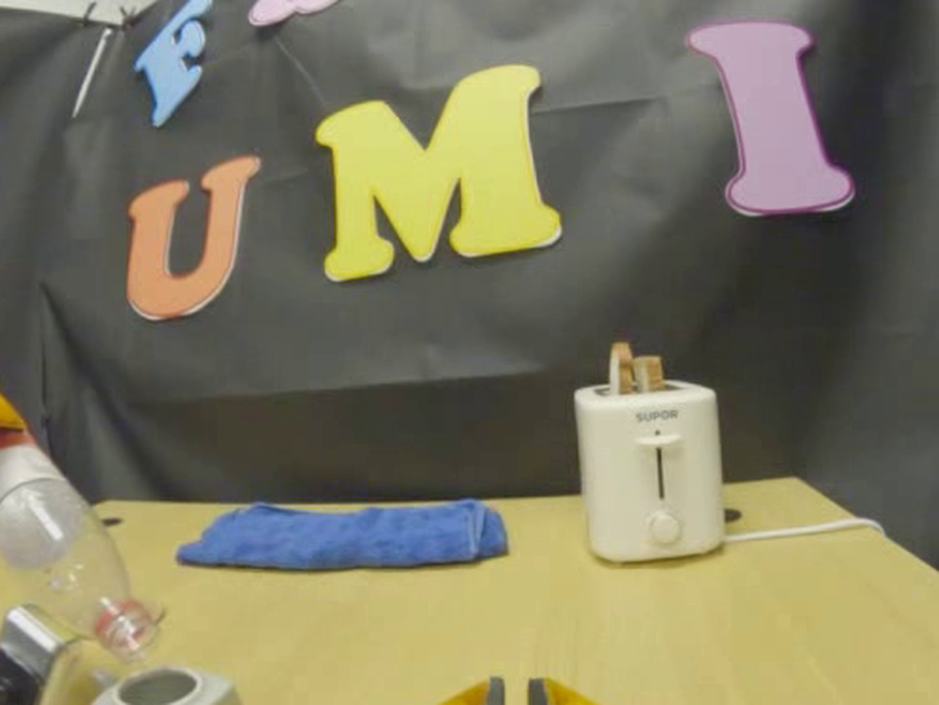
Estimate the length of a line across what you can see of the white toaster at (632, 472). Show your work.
Physical size ~ 11.7 cm
Edges: (581, 476), (719, 466)
Size in pixels = sqrt((719 - 581)**2 + (476 - 466)**2) = 138 px
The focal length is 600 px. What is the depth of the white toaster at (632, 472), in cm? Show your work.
Distance = focal length * physical size / size in pixels = 600 * 11.7 / 138 = 50.9 cm
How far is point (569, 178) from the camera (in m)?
0.685
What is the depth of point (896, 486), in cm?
60.4
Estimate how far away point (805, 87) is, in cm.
54.3
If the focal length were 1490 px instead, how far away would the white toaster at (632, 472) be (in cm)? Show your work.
Distance = focal length * physical size / size in pixels = 1490 * 11.7 / 138 = 126.3 cm
